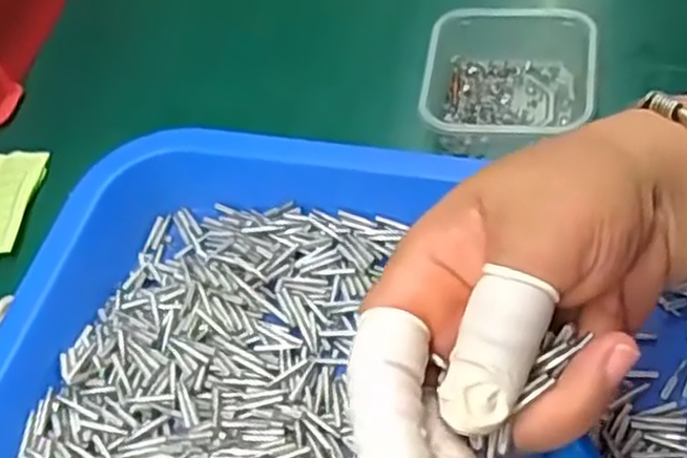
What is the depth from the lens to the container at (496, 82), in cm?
38.5
